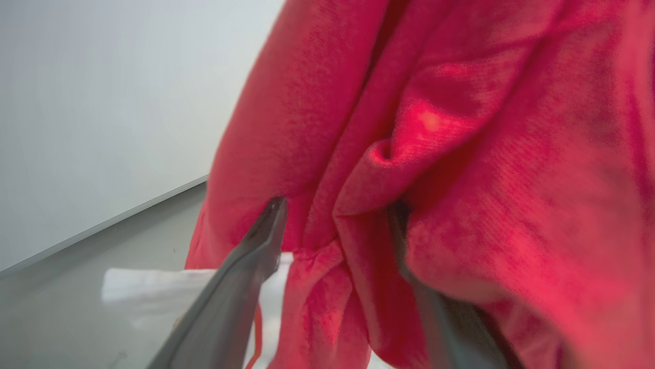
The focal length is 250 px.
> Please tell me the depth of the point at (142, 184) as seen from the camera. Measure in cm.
50.6 centimetres
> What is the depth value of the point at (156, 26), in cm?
37.8 centimetres
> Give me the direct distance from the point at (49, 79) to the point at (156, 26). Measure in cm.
16.3 centimetres
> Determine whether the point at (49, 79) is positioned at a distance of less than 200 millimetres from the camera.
No
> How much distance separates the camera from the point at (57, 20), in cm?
29.4 centimetres
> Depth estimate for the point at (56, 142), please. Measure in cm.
36.4 centimetres
